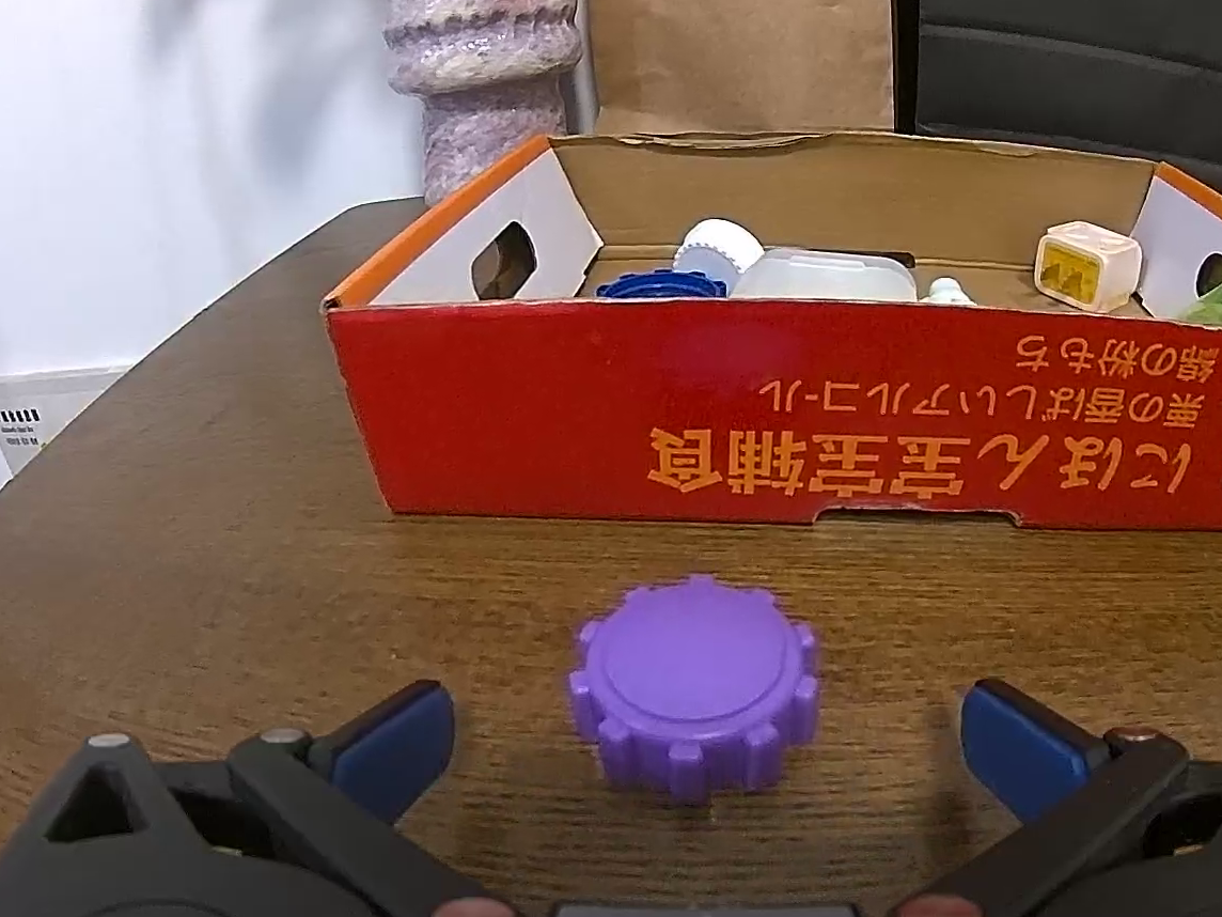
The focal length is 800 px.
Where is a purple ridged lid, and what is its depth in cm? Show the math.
Pixel: (694, 701)
Edges: (567, 688), (819, 688)
Apparent size = 819 - 567 = 252 px
Physical size ≈ 5.2 cm
Distance = focal length × physical size / apparent size = 800 × 5.2 / 252 = 16.5 cm
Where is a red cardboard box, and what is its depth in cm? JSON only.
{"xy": [875, 439], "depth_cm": 20.6}
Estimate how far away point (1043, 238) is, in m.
0.356
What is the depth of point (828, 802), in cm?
15.5
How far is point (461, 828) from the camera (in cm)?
15.1
